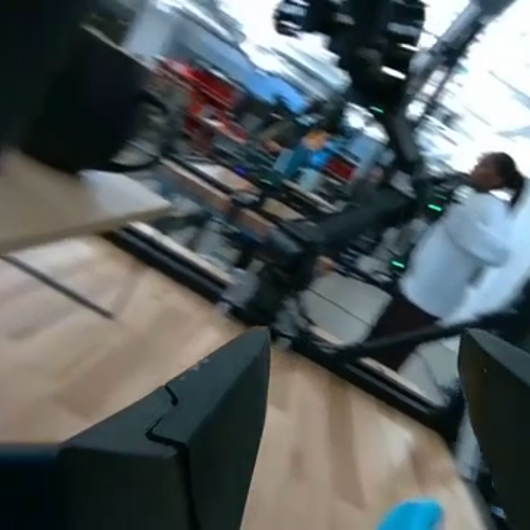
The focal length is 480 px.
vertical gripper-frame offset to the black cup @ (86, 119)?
3.8cm up
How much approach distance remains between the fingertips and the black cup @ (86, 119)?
29.6cm
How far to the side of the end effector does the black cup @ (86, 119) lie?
20.5cm left
